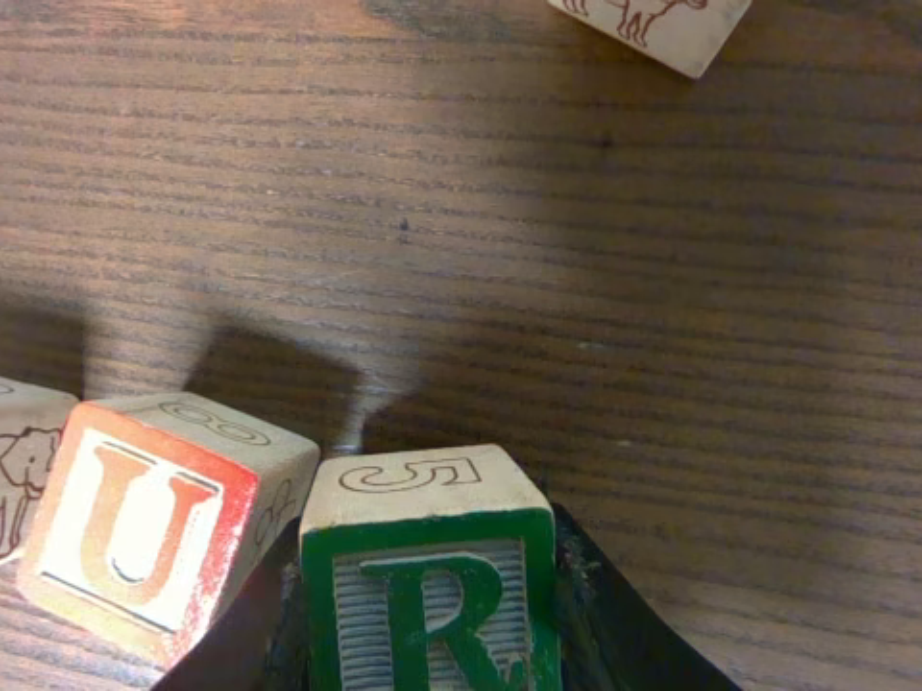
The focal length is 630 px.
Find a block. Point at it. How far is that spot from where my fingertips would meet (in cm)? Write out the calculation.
Where the fingertips would meet: at (410, 571), depth ≈ 9.5 cm
Block: at (429, 524), depth ≈ 7.1 cm
Forward = object depth - fingertip depth = 7.1 - 9.5 = -2.4 cm
Right of the fingertips ≈ 0.2 cm
Down from the fingertips ≈ -1.4 cm
Straight-line distance = √(forward² + right² + down²) = √((-2.4)² + 0.2² + (-1.4)²) = 2.8 cm
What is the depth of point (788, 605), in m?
0.101
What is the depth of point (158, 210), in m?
0.120
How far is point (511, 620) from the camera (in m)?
0.072
